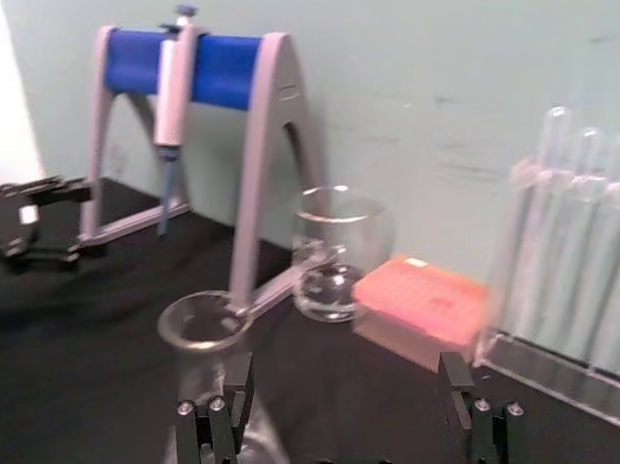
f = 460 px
What's the z-distance of the point at (80, 358) from the camera?

422 millimeters

Estimate the real-world distance between the point at (45, 311) and the point at (319, 180).

319 millimeters

Has the point at (256, 312) got more than 900 millimeters of space between it and the camera?

Nope

